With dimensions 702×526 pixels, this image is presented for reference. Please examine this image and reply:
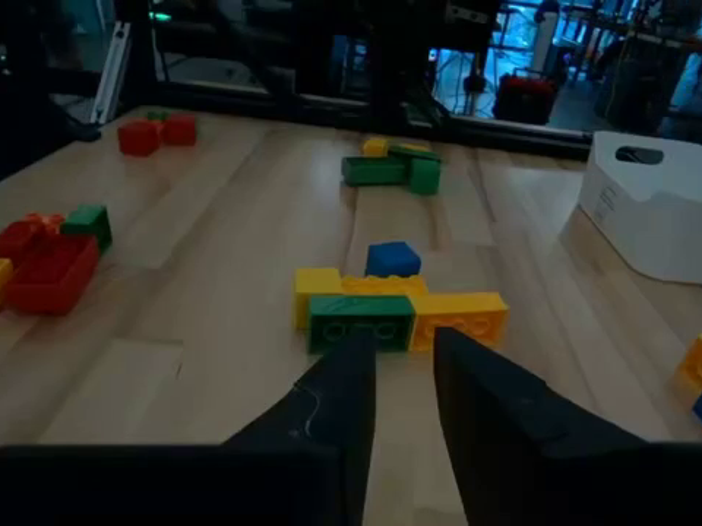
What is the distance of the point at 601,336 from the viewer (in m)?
0.339

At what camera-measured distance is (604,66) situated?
10.197 feet

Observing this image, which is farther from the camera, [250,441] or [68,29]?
[68,29]

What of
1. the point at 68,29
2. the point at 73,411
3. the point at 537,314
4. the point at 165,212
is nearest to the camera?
the point at 73,411

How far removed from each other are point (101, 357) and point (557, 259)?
0.374 meters

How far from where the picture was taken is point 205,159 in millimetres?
547

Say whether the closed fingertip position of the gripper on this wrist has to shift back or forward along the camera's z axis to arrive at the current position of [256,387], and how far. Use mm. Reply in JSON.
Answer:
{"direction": "forward", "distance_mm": 159}

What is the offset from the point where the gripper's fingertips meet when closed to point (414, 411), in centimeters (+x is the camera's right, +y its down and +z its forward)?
(2.2, 6.4, 15.5)

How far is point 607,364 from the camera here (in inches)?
12.39

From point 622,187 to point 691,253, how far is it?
88mm

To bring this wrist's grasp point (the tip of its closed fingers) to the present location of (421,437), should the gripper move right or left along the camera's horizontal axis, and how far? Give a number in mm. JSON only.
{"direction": "right", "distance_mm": 24}

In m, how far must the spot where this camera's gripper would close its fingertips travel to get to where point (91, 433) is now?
0.197

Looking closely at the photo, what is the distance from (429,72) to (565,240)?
1.158ft

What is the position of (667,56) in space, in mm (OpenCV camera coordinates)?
(2002, -1309, 2930)

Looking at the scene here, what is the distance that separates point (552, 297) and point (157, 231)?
0.330 meters

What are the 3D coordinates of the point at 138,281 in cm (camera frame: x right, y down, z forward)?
(-15.1, 1.3, 34.0)

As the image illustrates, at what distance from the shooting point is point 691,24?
9.305 ft

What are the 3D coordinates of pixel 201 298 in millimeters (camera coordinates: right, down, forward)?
(-104, 25, 331)

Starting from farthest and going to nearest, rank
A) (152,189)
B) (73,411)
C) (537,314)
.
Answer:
(152,189), (537,314), (73,411)

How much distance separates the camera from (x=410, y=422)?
257 millimetres

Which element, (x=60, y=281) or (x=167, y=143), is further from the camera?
(x=167, y=143)

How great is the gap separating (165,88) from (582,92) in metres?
3.254

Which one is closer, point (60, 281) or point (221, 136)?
point (60, 281)

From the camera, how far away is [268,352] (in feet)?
0.959

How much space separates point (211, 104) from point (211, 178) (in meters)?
0.253

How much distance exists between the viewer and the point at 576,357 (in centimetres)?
31.7

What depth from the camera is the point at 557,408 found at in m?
0.067
